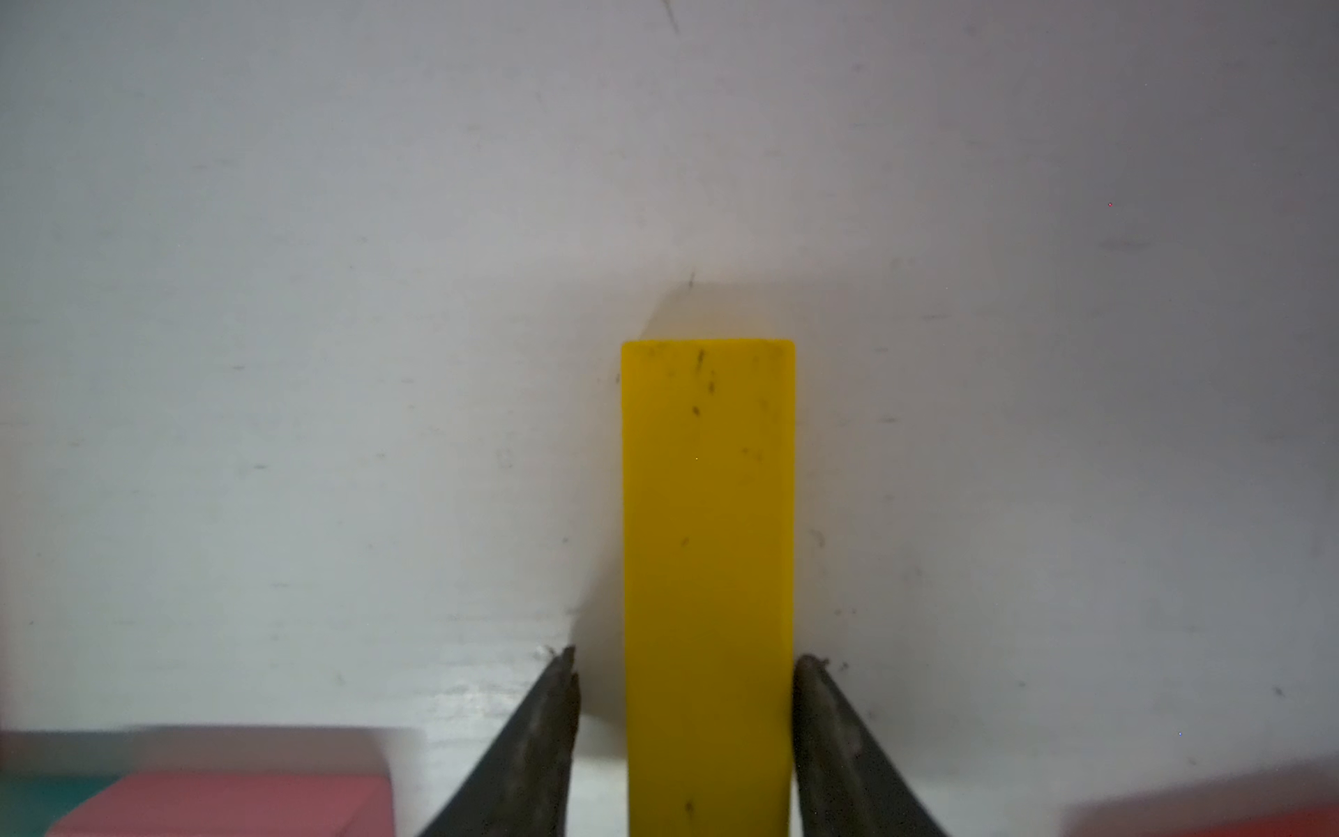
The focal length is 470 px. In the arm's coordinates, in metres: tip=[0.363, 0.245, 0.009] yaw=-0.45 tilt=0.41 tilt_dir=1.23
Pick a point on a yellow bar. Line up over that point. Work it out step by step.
Yellow bar: at (709, 566)
Going straight down, the gripper lands at: (694, 688)
Gap right in the image ≈ 0.002 m
Gap up in the image ≈ 0.029 m
Image right, in the arm's axes = (cos(yaw), sin(yaw)) = (cos(-0.45), sin(-0.45)) = (0.900, -0.435)
Image up, in the arm's axes = (-sin(yaw), cos(yaw)) = (0.435, 0.900)
Move = gap right · image right + gap up · image up = 0.002 · (0.900, -0.435) + 0.029 · (0.435, 0.900) = (0.014, 0.025) m
Target = tip + move = (0.363, 0.245) + (0.014, 0.025) = (0.377, 0.270) m
Length of the move = √(0.014² + 0.025²) = 0.029 m
Lined up to begin with (within 0.02 m)? 0.029 ≥ 0.02, so no
